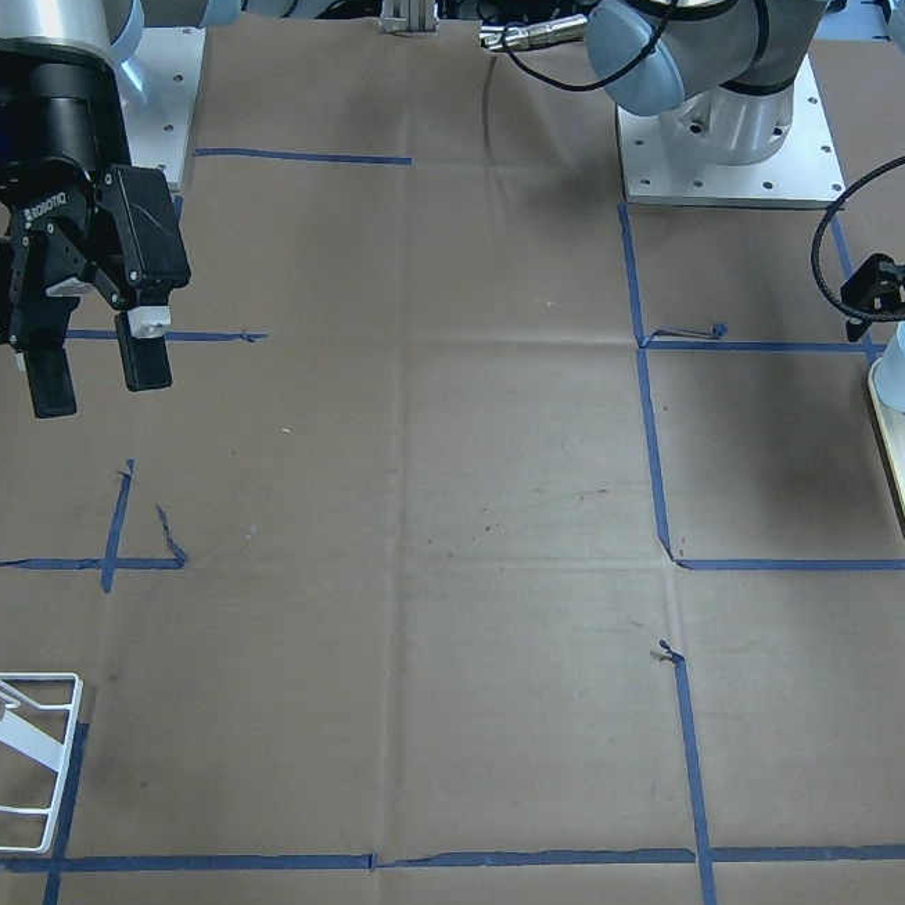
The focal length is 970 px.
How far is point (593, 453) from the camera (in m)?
0.918
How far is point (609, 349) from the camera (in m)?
0.983
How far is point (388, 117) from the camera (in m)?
1.120
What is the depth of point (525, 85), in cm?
112.7
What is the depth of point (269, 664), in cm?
80.2
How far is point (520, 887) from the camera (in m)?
0.728
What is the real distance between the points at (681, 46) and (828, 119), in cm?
35.4
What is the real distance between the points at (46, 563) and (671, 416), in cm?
58.7
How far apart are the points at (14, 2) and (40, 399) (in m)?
0.199
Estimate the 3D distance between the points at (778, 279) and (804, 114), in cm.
24.2
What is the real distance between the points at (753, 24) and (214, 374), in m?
0.619
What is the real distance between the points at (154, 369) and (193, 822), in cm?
43.6
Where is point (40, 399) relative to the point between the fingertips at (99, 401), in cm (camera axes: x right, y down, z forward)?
-4.0, -0.1, 2.1
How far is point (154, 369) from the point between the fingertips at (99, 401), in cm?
5.6
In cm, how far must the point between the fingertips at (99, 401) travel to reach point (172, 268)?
8.9
